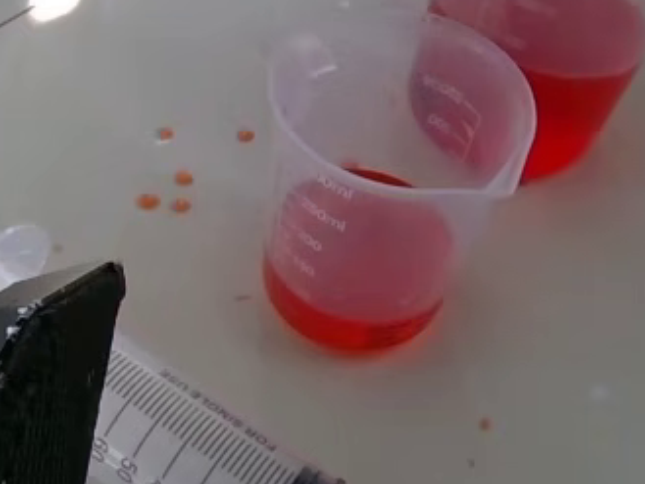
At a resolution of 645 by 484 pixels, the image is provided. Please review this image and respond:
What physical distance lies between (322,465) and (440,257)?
74 millimetres

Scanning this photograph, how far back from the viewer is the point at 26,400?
71mm

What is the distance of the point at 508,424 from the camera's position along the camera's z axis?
255 millimetres

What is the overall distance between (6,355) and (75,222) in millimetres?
225

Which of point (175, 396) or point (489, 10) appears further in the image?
point (489, 10)

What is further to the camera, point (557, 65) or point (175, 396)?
point (557, 65)

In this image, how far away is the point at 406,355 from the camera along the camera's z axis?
267 mm

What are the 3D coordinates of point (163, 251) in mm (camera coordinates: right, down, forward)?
(-58, 4, 281)

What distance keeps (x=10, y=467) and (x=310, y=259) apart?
0.17 metres

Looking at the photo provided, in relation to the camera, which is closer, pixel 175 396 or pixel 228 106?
pixel 175 396

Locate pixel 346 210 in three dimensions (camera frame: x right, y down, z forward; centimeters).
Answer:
(0.7, -0.9, 21.5)

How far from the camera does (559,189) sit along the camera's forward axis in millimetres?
325

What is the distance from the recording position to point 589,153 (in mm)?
339

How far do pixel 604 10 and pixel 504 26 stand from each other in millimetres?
35

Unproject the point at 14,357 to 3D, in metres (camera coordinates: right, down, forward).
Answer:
(-0.028, 0.010, 0.070)

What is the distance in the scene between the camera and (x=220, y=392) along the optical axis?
25.0 centimetres

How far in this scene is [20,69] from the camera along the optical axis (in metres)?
0.33

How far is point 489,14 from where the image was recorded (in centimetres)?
28.4

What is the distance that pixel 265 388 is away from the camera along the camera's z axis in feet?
0.83

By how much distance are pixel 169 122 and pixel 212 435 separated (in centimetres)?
15.8

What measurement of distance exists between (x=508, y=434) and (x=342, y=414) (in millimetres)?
55
